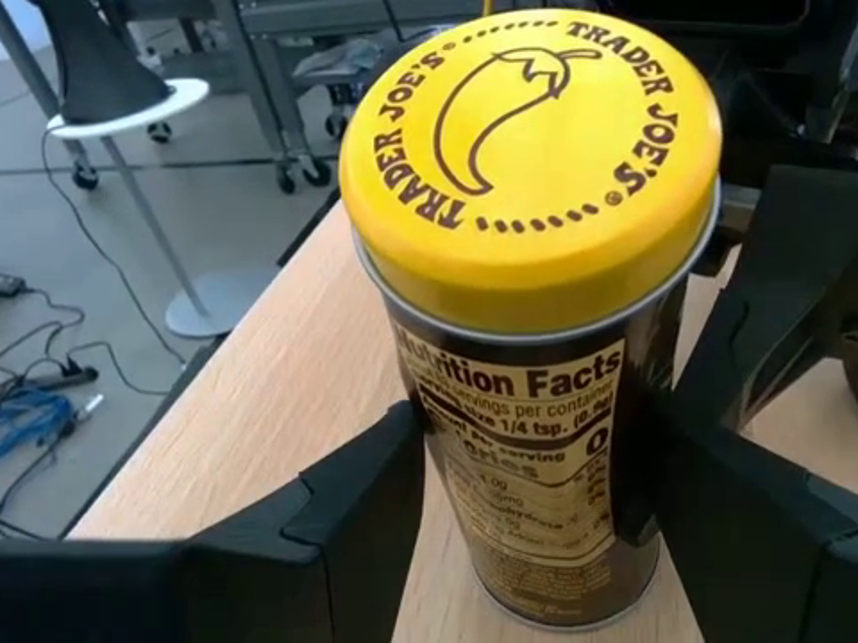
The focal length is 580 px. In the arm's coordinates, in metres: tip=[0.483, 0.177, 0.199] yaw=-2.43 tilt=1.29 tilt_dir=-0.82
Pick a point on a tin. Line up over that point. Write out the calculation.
Tin: at (528, 358)
Spot straight below the gripper: (542, 428)
Error right in the image: about 0.000 m
Error up in the image: about -0.022 m (as if seen from straight overhead; perspective puts the point's pixel above the landing spot)
Image right, in the arm's axes = (cos(yaw), sin(yaw)) = (cos(-2.43), sin(-2.43)) = (-0.757, -0.653)
Image up, in the arm's axes = (-sin(yaw), cos(yaw)) = (0.653, -0.757)
Move = error right * image right + error up * image up = 0.000 * (-0.757, -0.653) + (-0.022) * (0.653, -0.757) = (-0.014, 0.017) m
Target = tip + move = (0.483, 0.177) + (-0.014, 0.017) = (0.469, 0.194) m
Length of the move = sqrt((-0.014)^2 + 0.017^2) = 0.022 m
Already lined up (within 0.02 m)? 0.022 >= 0.02, so no
